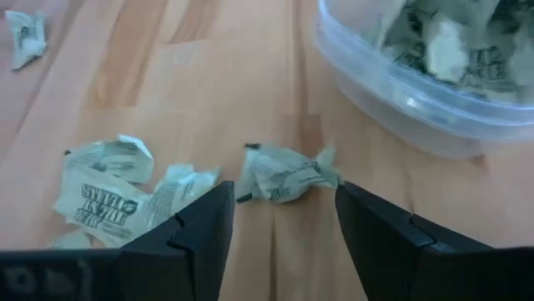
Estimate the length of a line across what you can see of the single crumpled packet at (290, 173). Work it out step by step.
Physical span ≈ 4.4 cm
Edge pixels: (241, 172), (338, 174)
Apparent span = √((338 − 241)² + (174 − 172)²) = 97 px
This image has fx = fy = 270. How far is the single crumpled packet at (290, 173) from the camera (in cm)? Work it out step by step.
Distance from the camera = focal length × physical span / apparent span = 270 × 4.4 / 97 = 12.2 cm
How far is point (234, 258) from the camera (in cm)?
11.3
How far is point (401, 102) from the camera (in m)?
0.083
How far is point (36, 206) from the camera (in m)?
0.147
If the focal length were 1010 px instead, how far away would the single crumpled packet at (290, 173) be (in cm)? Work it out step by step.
Distance from the camera = focal length × physical span / apparent span = 1010 × 4.4 / 97 = 45.8 cm
